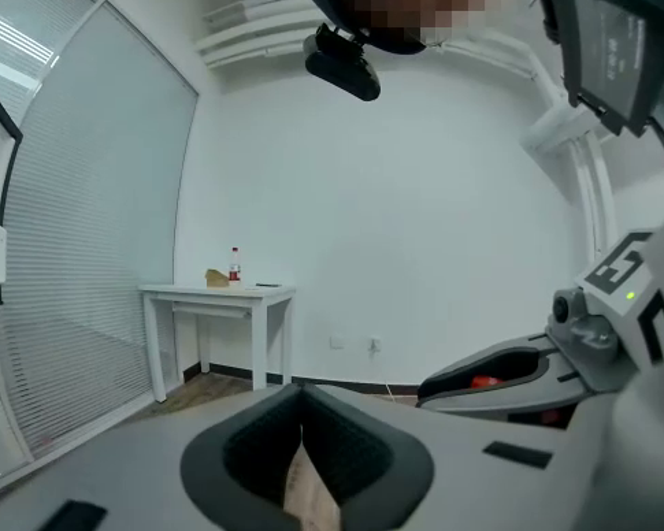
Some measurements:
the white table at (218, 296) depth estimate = 825 mm
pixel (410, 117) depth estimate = 1403 mm
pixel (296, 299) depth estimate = 1375 mm
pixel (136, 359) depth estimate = 788 mm
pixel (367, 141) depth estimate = 1405 mm
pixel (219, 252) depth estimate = 1401 mm
